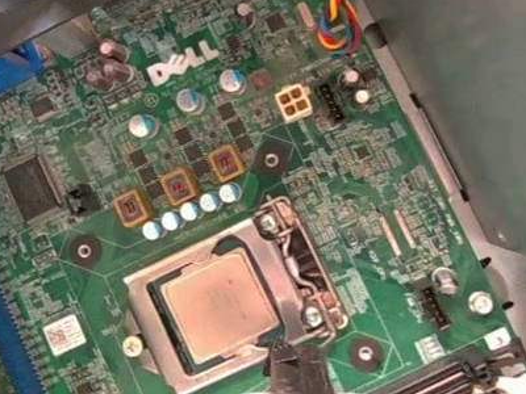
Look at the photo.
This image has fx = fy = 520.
Find the true width of the cpu. Write numbers in words.
=> Three centimetres.
Estimate how far the socket at (x=293, y=250) lies from the motherboard at (x=391, y=170) in the physical scene. Write numbers in words.
=> Five centimetres.
